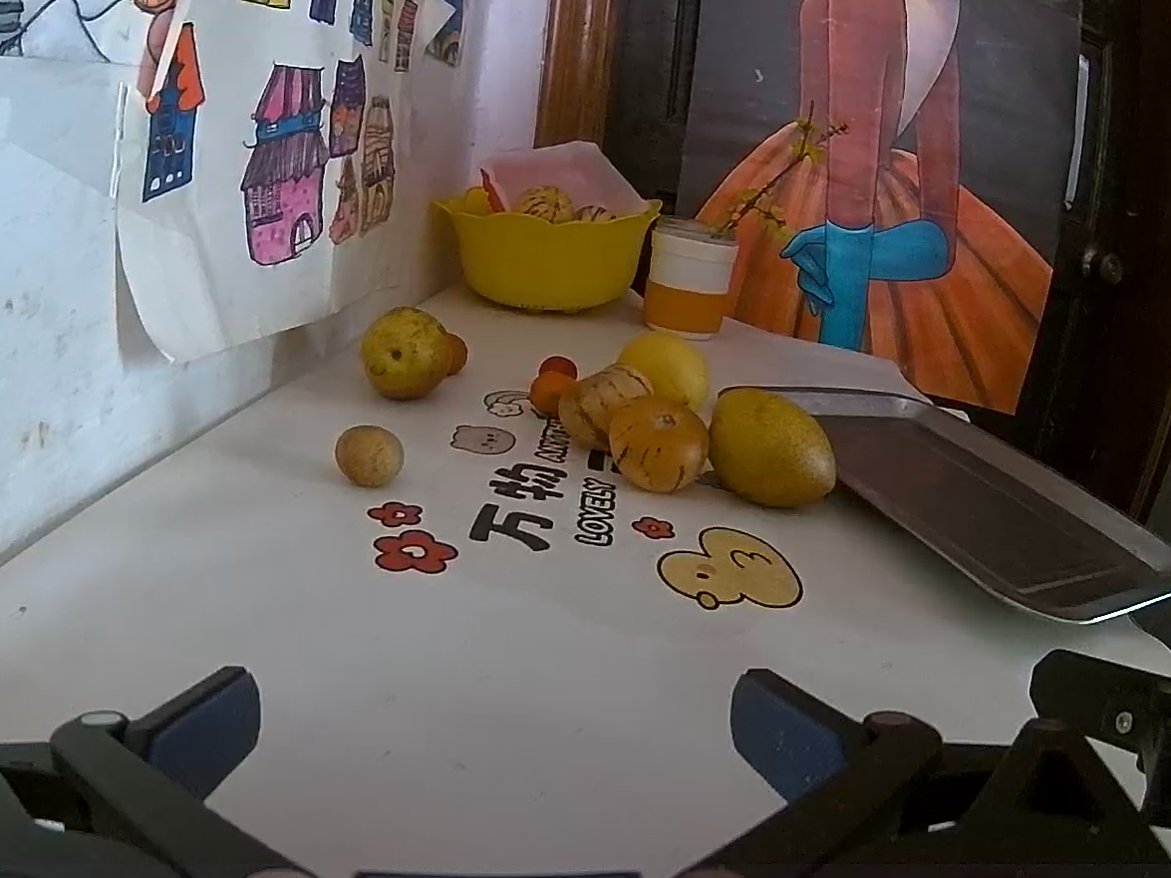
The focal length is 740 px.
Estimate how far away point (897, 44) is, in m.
0.78
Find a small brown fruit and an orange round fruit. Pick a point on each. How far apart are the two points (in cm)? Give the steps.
Small brown fruit: pixel (370, 453), depth ≈ 31.0 cm
Orange round fruit: pixel (658, 439), depth ≈ 33.2 cm
Gap across the image ≈ 12.7 cm
Depth gap = 33.2 - 31.0 = 2.2 cm
Distance = √(gap across the image² + depth gap²) = √(12.7² + 2.2²) = 12.9 cm
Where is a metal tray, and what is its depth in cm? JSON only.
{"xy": [1034, 539], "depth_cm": 33.4}
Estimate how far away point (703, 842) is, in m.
0.16
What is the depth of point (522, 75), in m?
0.73
